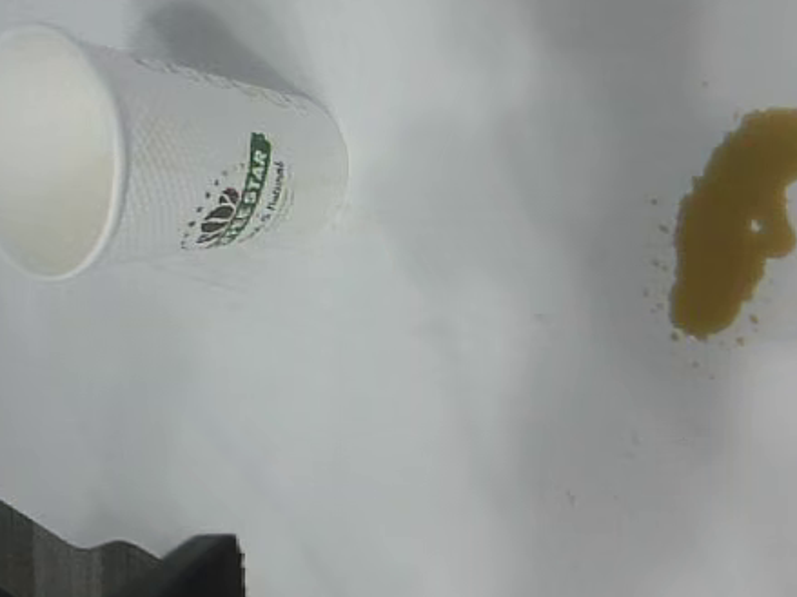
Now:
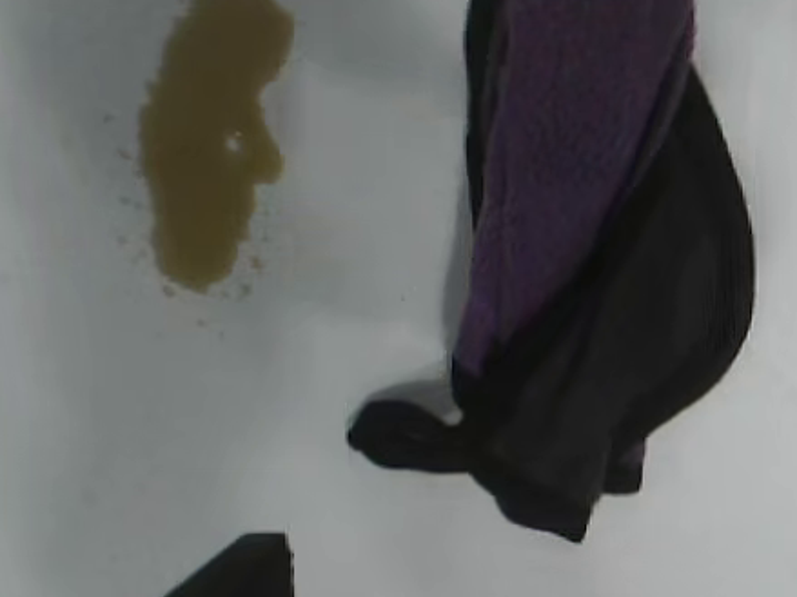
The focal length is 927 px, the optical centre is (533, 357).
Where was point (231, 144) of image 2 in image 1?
[753, 226]
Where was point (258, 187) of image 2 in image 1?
[769, 260]
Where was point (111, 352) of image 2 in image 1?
[616, 382]
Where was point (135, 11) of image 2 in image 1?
[697, 123]
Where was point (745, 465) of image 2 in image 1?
out of view
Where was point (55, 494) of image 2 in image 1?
[543, 491]
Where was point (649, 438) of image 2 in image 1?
out of view
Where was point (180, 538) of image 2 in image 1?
[639, 543]
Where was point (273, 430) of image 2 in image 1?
[739, 462]
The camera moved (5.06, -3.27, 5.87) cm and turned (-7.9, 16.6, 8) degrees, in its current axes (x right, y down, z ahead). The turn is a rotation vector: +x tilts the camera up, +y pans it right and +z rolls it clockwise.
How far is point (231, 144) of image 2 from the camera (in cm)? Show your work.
In image 1: (753, 226)
Lens distortion: small
Corrected for the turn = (753, 226) rotated by (7.9, -16.6, -8) degrees = (454, 85)
Parallax in x = 454 − 231 = 223 px
Pixels from centre = 454 − 533 = -79 px
Depth = (focal length × move right − pixels from centre × move ahead) ÷ parallax = (927 × 5.06 − (-79) × 5.87) ÷ 223 = (4690.62 − (-463.73)) ÷ 223 = 5154.35 ÷ 223 = 23.1 cm
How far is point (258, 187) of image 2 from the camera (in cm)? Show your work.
In image 1: (769, 260)
Lens distortion: small
Corrected for the turn = (769, 260) rotated by (7.9, -16.6, -8) degrees = (474, 119)
Parallax in x = 474 − 258 = 216 px
Pixels from centre = 474 − 533 = -59 px
Depth = (focal length × move right − pixels from centre × move ahead) ÷ parallax = (927 × 5.06 − (-59) × 5.87) ÷ 216 = (4690.62 − (-346.33)) ÷ 216 = 5036.95 ÷ 216 = 23.3 cm
